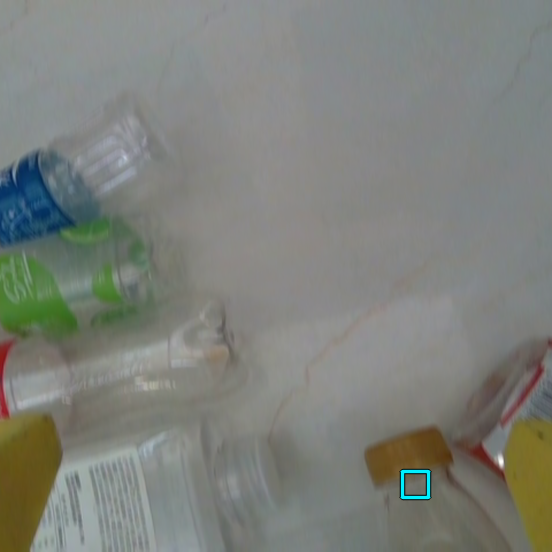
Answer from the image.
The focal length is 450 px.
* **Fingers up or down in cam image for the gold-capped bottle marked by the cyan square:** down
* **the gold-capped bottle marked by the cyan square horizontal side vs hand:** right
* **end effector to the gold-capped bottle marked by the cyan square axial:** 7.6 cm
